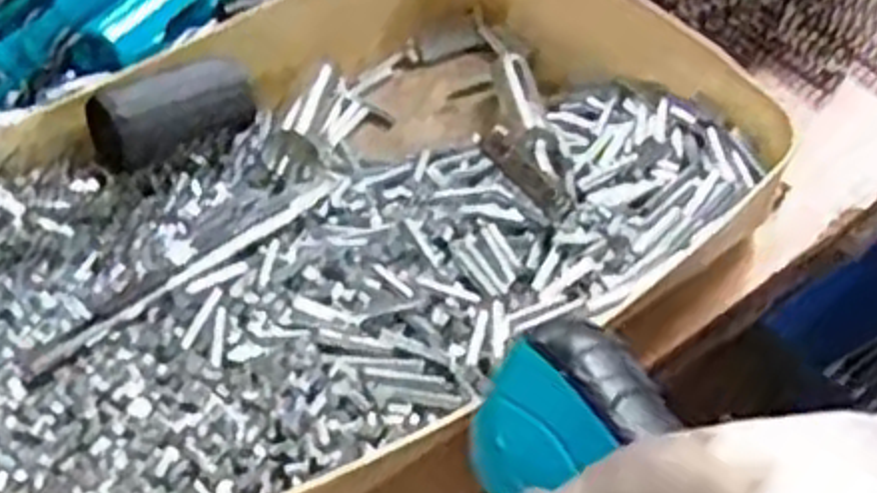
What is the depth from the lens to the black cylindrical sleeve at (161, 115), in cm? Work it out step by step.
Edge pixels: (89, 138), (252, 86)
Physical size across the line of sight ≈ 7.0 cm
Size in pixels = sqrt((252 - 89)^2 + (138 - 86)^2) = 171 px
Focal length ≈ 1160 px
Distance from the camera = focal length * physical size / size in pixels = 1160 * 7.0 / 171 = 47.5 cm
